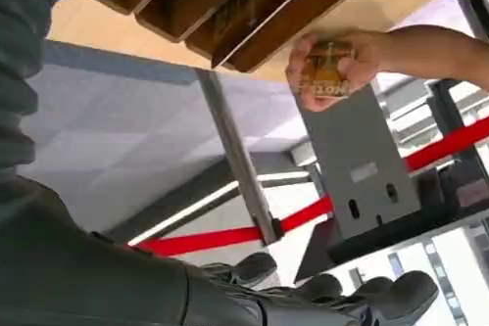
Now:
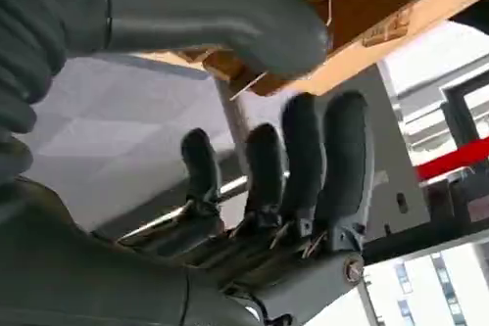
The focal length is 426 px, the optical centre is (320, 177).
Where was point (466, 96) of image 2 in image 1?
[451, 89]
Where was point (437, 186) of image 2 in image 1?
[426, 175]
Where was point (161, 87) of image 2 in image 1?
[148, 96]
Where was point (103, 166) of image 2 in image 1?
[93, 179]
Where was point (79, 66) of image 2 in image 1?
[65, 77]
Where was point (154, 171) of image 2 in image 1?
[145, 182]
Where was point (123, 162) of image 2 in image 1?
[114, 173]
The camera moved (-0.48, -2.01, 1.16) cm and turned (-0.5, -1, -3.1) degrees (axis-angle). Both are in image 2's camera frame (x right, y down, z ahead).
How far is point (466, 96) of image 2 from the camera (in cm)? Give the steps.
Match in image 1: (451, 89)
Lens distortion: small
Without the rotation = (451, 89) rotated by (0.5, 1, 3.1) degrees = (464, 92)
Disparity in y = 92 - 96 = -4 px, too small to triangulate
Estimated depth ≈ 346.4 cm
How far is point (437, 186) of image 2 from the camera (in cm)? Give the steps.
Match in image 1: (426, 175)
Lens distortion: small
Without the rotation = (426, 175) rotated by (0.5, 1, 3.1) degrees = (434, 177)
Disparity in y = 177 - 186 = -9 px, too small to triangulate
Estimated depth ≈ 108.9 cm
